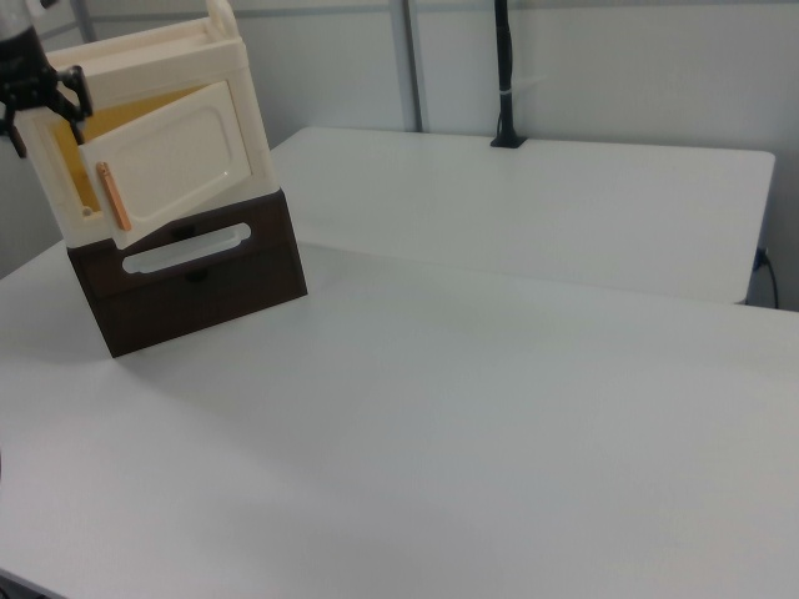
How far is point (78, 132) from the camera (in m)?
0.992
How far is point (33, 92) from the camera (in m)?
0.929
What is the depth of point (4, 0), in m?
0.831
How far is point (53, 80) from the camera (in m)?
0.933
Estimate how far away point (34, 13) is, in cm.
87.3
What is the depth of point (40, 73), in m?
0.922
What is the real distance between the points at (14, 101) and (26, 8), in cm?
12.2
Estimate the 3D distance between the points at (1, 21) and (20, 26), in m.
0.022
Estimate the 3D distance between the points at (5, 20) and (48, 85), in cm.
10.4
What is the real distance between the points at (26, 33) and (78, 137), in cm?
15.0
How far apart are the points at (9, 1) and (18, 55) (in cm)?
6.3
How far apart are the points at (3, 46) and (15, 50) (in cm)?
1.3
